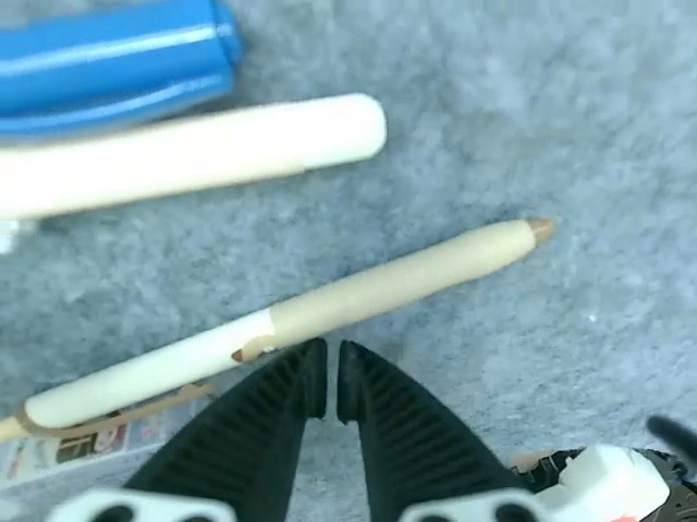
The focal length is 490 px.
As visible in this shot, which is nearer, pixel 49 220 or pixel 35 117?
pixel 35 117

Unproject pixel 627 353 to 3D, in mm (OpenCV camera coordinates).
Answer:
(87, 30, 161)

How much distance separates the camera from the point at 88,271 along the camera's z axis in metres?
0.103

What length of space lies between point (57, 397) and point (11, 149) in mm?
67

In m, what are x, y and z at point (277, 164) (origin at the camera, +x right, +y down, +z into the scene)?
(-0.015, -0.017, 0.086)

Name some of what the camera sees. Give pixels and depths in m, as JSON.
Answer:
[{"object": "beige pen", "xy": [328, 299], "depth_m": 0.114}]

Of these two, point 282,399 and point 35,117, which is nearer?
point 35,117

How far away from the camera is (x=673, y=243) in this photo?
0.131m

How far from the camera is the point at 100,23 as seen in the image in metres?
0.070

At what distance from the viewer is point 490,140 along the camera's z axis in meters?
0.101

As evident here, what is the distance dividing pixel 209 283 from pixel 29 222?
3.6cm

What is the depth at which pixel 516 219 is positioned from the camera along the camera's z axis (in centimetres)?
11.5

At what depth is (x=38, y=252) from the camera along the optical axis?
0.098m

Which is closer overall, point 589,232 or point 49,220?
point 49,220

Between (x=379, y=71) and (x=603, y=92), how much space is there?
47 mm

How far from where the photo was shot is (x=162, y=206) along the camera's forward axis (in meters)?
0.096

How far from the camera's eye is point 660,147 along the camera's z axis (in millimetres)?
110

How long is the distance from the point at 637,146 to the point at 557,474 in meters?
0.158
